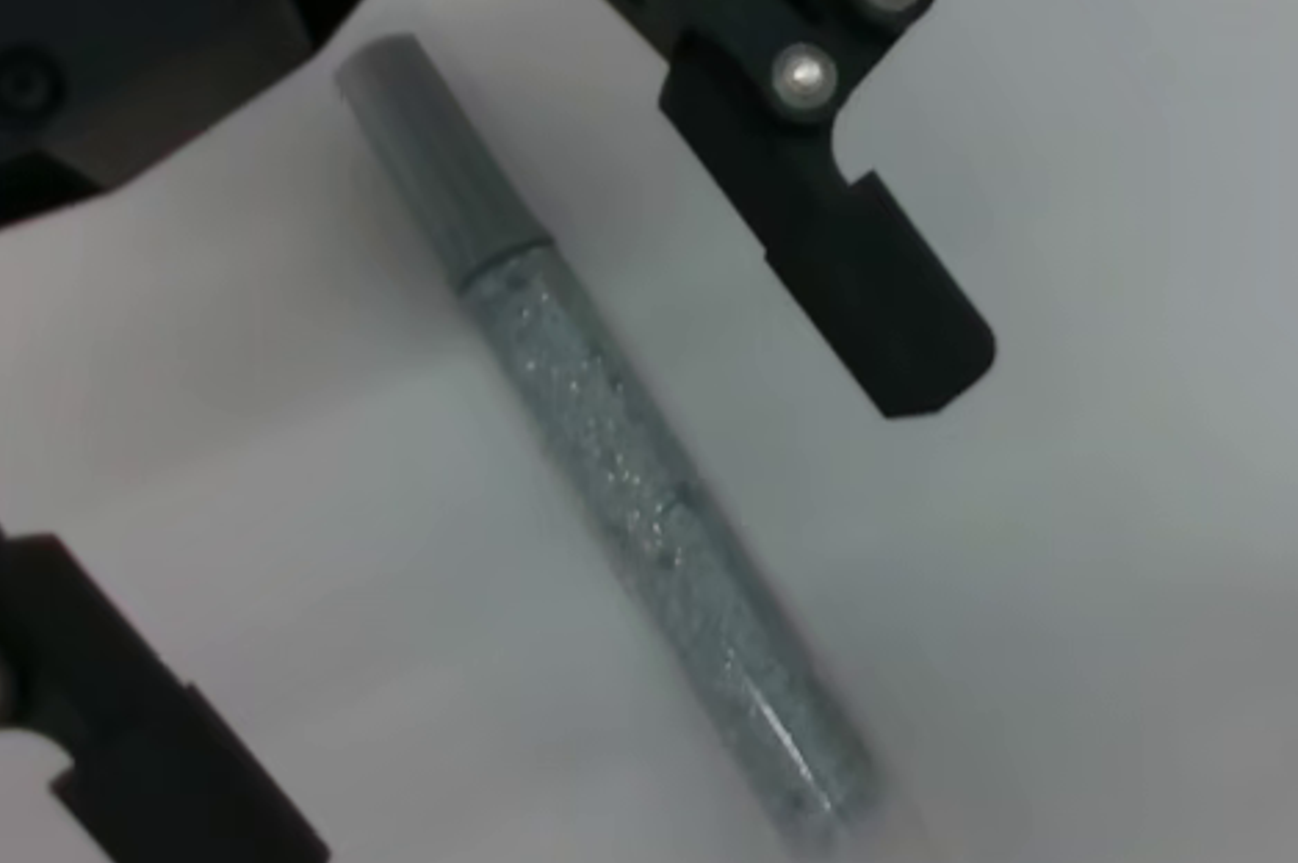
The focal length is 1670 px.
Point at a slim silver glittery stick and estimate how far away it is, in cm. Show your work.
Pixel: (643, 521)
Edge pixels: (367, 51), (844, 823)
Apparent size = √((844 − 367)² + (823 − 51)²) = 907 px
Actual size ≈ 11.1 cm
Depth = focal length × actual size / apparent size = 1670 × 11.1 / 907 = 20.4 cm
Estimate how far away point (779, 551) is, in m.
0.212
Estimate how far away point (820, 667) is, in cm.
20.9
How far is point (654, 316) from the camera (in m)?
0.217
